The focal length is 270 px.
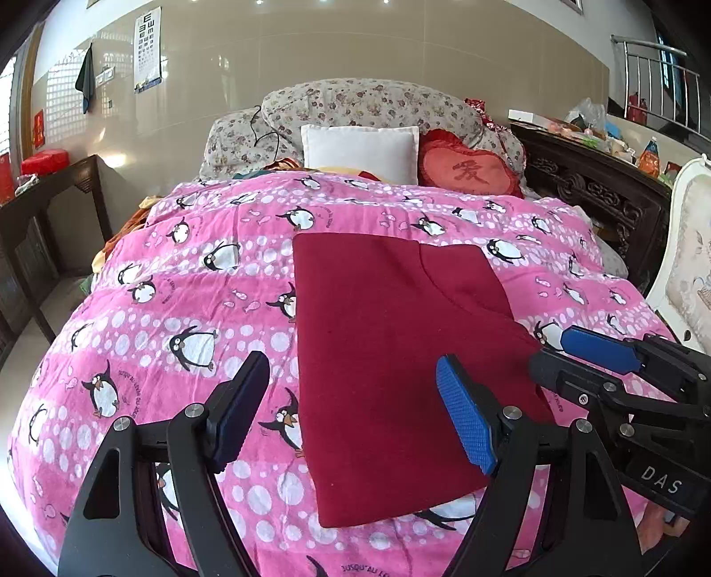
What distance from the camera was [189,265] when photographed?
1.047 ft

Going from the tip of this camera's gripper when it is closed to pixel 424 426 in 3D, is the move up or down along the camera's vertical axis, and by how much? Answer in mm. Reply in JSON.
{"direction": "down", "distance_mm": 44}

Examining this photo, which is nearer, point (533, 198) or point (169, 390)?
point (169, 390)

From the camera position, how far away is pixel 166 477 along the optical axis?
13.7 centimetres

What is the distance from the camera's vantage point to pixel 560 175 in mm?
915

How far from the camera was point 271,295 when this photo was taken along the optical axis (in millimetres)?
300

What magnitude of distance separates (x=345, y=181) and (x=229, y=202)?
0.803ft

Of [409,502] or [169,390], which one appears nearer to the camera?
[409,502]

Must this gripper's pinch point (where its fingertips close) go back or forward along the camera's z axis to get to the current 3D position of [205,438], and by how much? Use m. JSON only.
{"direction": "back", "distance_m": 0.067}

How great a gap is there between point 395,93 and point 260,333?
1008 mm

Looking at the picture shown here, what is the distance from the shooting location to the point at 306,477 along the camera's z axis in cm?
15.8

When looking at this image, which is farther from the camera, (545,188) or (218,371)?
(545,188)

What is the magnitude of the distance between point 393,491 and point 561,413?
0.603 ft

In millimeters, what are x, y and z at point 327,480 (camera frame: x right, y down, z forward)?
(-15, 114, 136)

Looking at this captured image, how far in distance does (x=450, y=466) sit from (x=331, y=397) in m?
0.084

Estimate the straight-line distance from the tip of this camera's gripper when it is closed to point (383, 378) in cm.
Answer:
4.5

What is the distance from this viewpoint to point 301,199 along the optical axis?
1.329ft

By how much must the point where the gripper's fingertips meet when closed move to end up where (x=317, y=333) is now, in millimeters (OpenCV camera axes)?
(-25, -4, 63)

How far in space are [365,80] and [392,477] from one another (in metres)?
1.156

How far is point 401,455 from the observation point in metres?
0.132

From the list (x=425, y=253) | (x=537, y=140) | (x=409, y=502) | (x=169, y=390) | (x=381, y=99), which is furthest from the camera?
(x=537, y=140)

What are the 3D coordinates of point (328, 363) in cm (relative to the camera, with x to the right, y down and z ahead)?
(-1.6, 4.8, 17.7)

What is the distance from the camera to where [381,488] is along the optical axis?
0.403 ft

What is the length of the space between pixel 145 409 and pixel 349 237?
26.0 centimetres

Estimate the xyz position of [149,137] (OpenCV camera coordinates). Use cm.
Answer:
(-106.5, -80.7, 97.6)

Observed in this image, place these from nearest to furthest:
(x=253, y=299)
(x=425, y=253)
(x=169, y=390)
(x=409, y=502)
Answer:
(x=409, y=502), (x=169, y=390), (x=425, y=253), (x=253, y=299)

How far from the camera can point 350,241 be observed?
0.886ft
